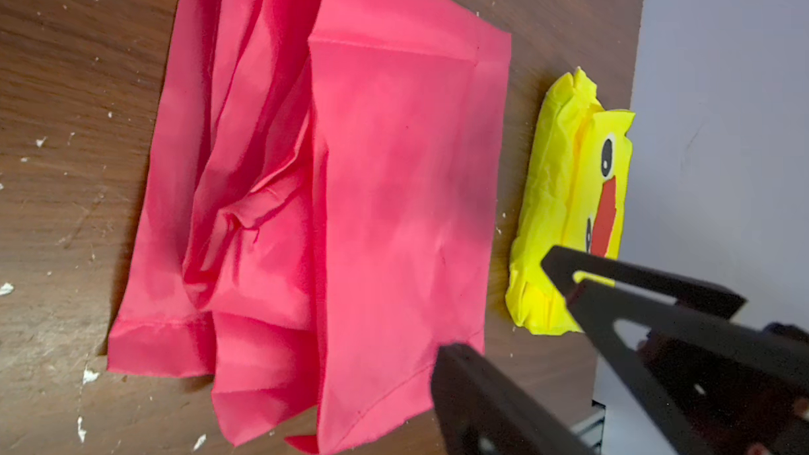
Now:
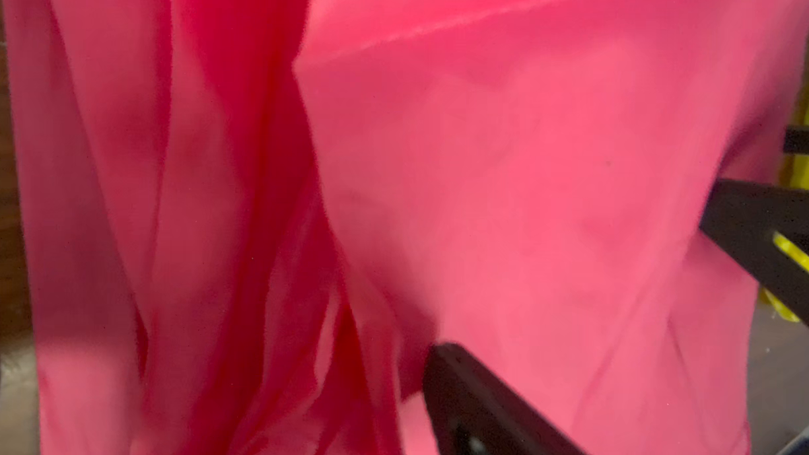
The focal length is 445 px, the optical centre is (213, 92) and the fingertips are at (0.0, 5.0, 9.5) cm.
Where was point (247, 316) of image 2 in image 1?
[259, 140]
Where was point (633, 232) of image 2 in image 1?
[411, 157]
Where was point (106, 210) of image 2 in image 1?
[211, 77]
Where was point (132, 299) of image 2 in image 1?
[204, 126]
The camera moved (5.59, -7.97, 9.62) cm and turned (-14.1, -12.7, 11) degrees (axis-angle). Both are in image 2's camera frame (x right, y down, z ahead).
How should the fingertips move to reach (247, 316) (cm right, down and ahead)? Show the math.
Same point in image 1: (259, 140)
Lens distortion: small
Without the rotation = (259, 140) rotated by (14.1, 12.7, -11) degrees = (361, 10)
Parallax in y = 10 - 316 = -306 px
Pixels from centre = 10 - 92 = -82 px
Depth = (focal length * move down - pixels from centre * move ahead) / parallax = (445 * (-7.97) - (-82) * 9.62) / (-306) = (-3546.65 - (-788.84)) / (-306) = -2757.81 / (-306) = 9.0 cm
Right of the camera ~ 0.7 cm
Down from the camera ~ 4.2 cm
From the fingertips = (right, down, depth) - fingertips = (0.7, 4.2, 9.0) - (0.0, 5.0, 9.5) = (0.7, -0.8, -0.5) cm
Is that point where the fingertips would close? yes
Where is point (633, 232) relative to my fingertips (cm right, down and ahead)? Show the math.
Same point in image 1: (411, 157)
Lens distortion: small
Without the rotation = (411, 157) rotated by (14.1, 12.7, -11) degrees = (545, -7)
Parallax in y = -7 - 232 = -239 px
Pixels from centre = -7 - 92 = -99 px
Depth = (focal length * move down - pixels from centre * move ahead) / parallax = (445 * (-7.97) - (-99) * 9.62) / (-239) = (-3546.65 - (-952.38)) / (-239) = -2594.27 / (-239) = 10.9 cm
Right of the camera ~ 10.3 cm
Down from the camera ~ 3.2 cm
From the fingertips = (right, down, depth) - fingertips = (10.3, 3.2, 10.9) - (0.0, 5.0, 9.5) = (10.3, -1.8, 1.4) cm
Is that point where the fingertips would close? no
